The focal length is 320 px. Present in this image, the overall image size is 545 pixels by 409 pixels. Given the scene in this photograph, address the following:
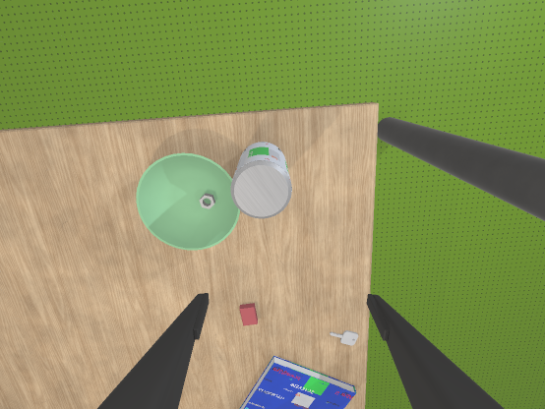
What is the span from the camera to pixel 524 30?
3.628 ft

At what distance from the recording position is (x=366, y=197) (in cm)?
47.6

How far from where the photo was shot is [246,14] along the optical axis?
3.517 feet

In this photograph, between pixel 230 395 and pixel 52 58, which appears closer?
pixel 230 395

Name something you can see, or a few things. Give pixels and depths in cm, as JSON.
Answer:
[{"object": "can", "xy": [262, 181], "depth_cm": 33.8}, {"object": "book", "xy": [290, 403], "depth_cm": 60.1}, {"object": "bowl", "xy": [181, 204], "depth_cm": 47.1}, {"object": "nut", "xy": [207, 204], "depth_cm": 46.6}, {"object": "key", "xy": [346, 337], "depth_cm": 56.4}, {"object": "block", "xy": [248, 314], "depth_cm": 53.1}]

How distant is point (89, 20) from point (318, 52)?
2.569 feet

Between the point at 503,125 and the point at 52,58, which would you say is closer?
the point at 52,58

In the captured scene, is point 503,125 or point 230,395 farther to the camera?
point 503,125

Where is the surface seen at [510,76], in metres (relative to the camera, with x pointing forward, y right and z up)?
(1.157, 0.849, 0.460)

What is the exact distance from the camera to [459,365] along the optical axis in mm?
1639

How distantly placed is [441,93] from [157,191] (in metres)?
1.126

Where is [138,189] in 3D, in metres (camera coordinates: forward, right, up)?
(0.426, -0.179, 0.020)

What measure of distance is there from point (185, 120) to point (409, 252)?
4.091 ft

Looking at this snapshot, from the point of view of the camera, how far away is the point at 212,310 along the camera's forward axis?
543mm

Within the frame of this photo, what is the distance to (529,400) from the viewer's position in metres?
1.735

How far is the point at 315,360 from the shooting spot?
23.07 inches

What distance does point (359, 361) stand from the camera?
23.17 inches

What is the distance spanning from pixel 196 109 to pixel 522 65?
1178 mm
